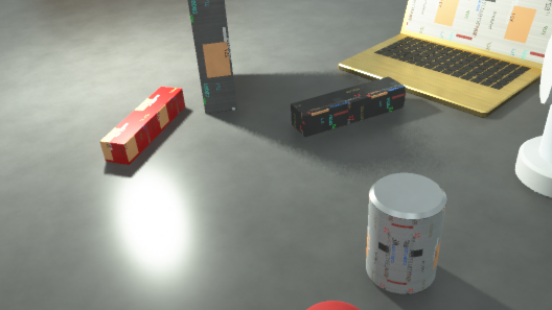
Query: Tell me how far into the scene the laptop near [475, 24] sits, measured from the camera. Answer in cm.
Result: 103.0cm
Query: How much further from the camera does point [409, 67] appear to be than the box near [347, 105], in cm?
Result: 16.0cm
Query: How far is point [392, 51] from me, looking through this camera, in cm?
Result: 106.4cm
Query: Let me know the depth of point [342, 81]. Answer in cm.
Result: 99.2cm
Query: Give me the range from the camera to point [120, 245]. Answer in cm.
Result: 64.3cm
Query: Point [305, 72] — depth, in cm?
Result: 103.9cm
